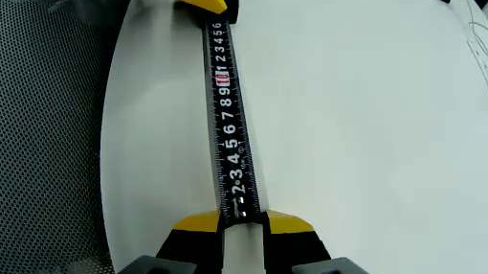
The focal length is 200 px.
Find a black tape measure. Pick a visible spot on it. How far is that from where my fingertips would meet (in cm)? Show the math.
Where the fingertips would meet: pixel (244, 210), depth ≈ 12.5 cm
Black tape measure: pixel (232, 153), depth ≈ 12.5 cm
Forward = object depth − fingertip depth = 12.5 − 12.5 = 0.0 cm
Right of the fingertips ≈ -0.8 cm
Down from the fingertips ≈ -3.9 cm
Total distance = √(forward² + right² + down²) = √(0.0² + (-0.8)² + (-3.9)²) = 4.0 cm
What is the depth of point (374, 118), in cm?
14.1
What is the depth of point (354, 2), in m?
0.190
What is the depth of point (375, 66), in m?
0.157
